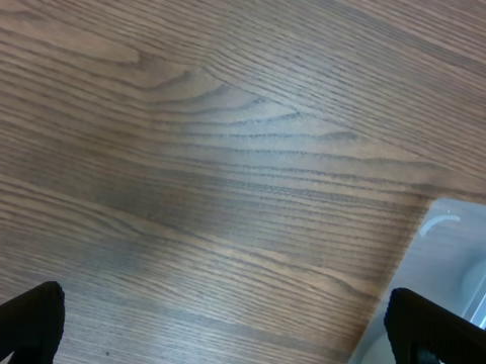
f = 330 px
**Question:** Camera view: the container seen at [477, 241] left or right of the gripper?
**Answer:** Right.

**Question:** The container seen at [477, 241] — depth in centimetres?
**Answer:** 30.4 centimeters.

